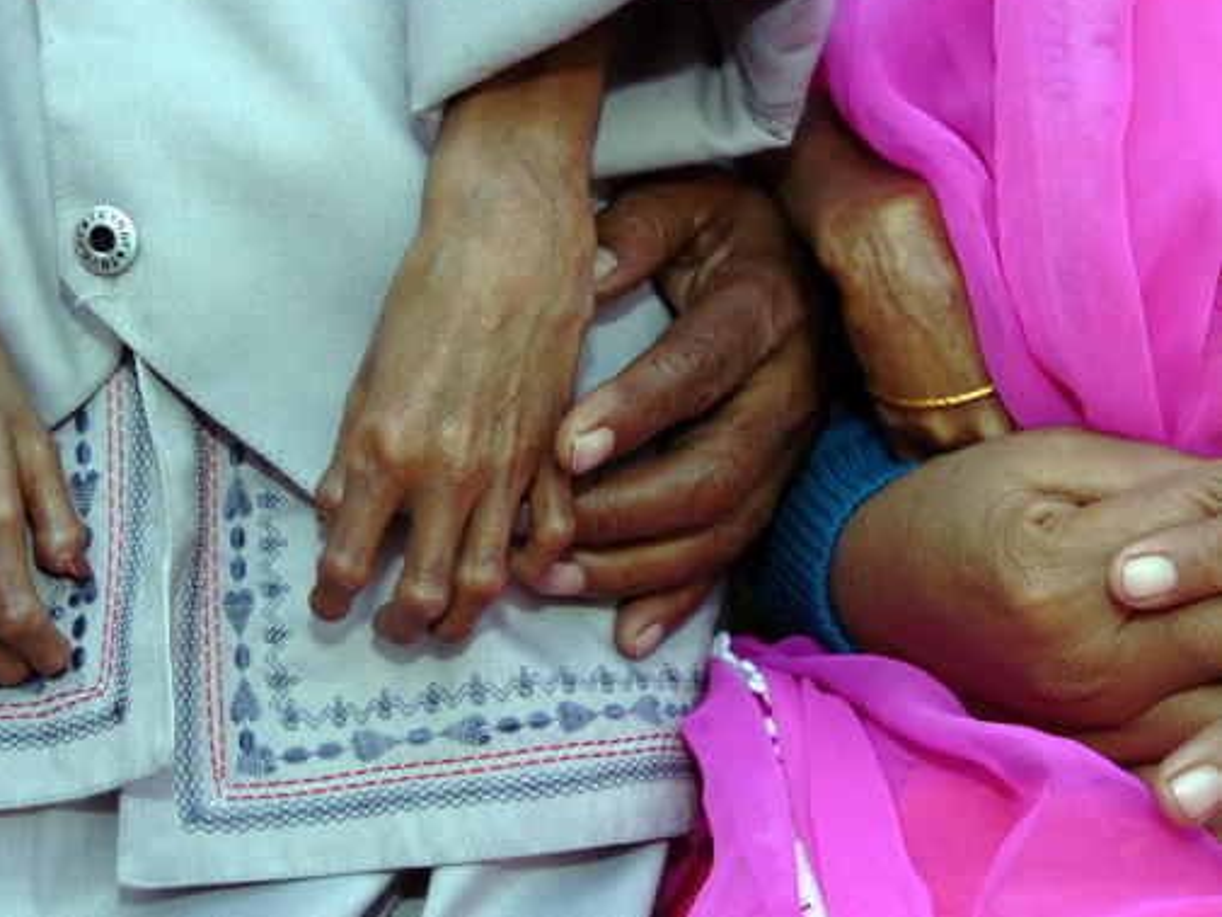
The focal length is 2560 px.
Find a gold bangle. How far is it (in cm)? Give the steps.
Position in the image: (937, 400)
Opposite edges: (877, 400), (995, 393)
Span in pixels = sqrt((995 - 877)^2 + (400 - 393)^2) = 118 px
Physical span: about 4.5 cm
Depth = focal length * physical span / span in pixels = 2560 * 4.5 / 118 = 97.6 cm
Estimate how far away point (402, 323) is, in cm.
88.5
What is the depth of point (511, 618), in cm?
94.3
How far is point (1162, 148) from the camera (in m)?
0.89
